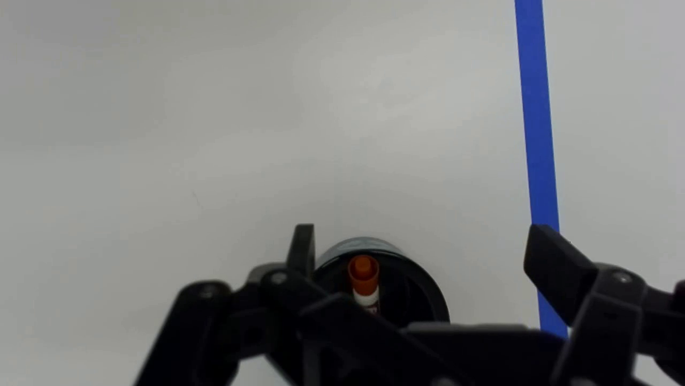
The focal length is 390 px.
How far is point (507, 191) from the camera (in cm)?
34.7
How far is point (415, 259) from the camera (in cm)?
34.8
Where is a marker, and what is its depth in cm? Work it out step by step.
Position in the image: (362, 267)
Edge pixels: (351, 284), (378, 284)
Apparent size = 378 - 351 = 27 px
Physical size ≈ 1.6 cm
Depth = focal length * physical size / apparent size = 390 * 1.6 / 27 = 23.1 cm
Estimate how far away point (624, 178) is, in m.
0.345
